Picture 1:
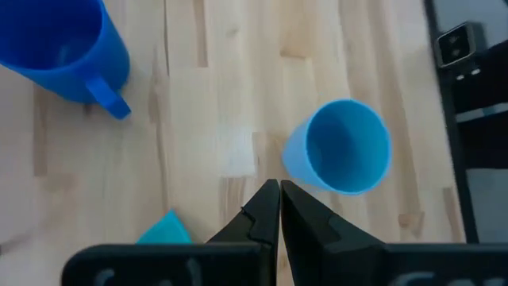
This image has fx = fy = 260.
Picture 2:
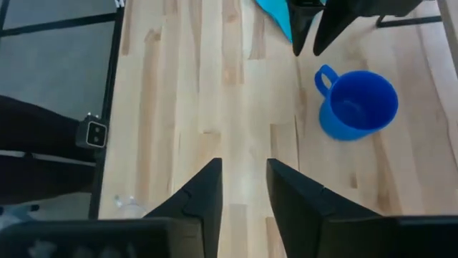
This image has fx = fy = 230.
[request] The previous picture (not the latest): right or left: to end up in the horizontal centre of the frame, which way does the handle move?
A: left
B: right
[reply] B
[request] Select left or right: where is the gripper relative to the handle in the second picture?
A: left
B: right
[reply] A
